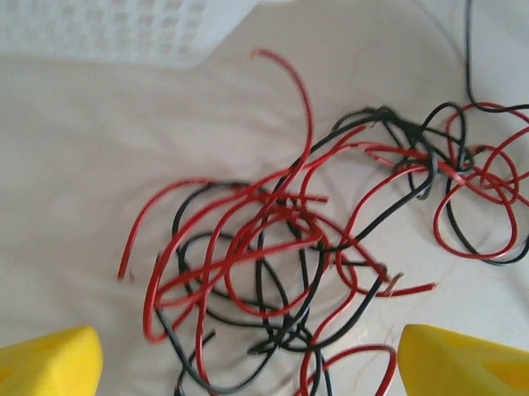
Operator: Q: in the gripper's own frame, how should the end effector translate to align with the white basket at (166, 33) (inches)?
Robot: left: 1.6 in / up: 3.1 in
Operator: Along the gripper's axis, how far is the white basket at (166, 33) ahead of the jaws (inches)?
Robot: 4.8 in
